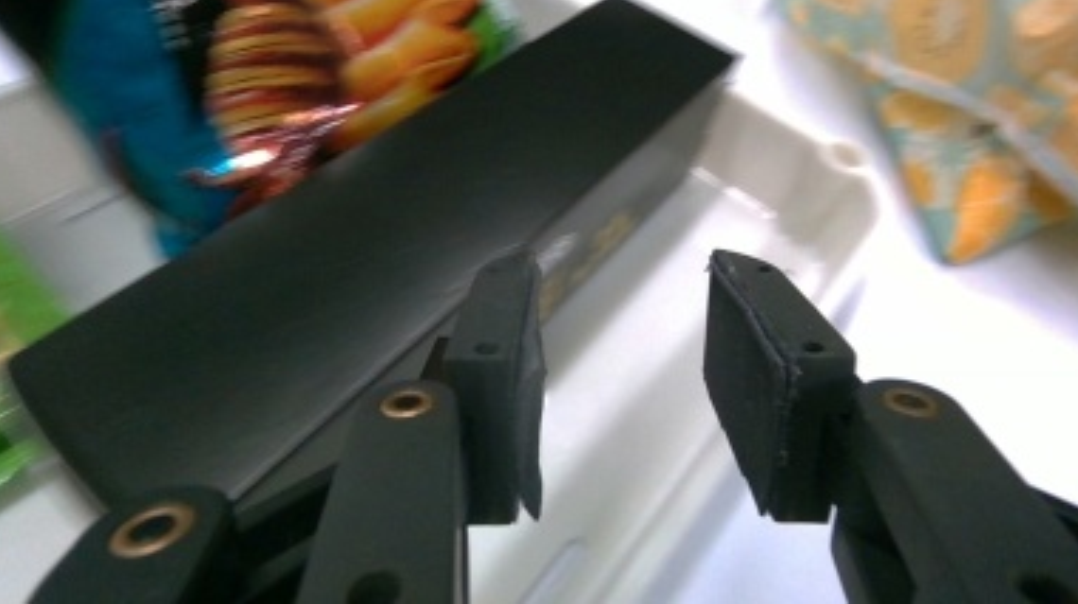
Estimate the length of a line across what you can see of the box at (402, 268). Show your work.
Real size ≈ 17.6 cm
Edge pixels: (74, 467), (722, 75)
Size in pixels = √((722 - 74)² + (467 - 75)²) = 757 px
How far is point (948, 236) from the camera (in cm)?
22.4
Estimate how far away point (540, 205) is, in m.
0.143
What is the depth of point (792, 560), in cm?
15.9
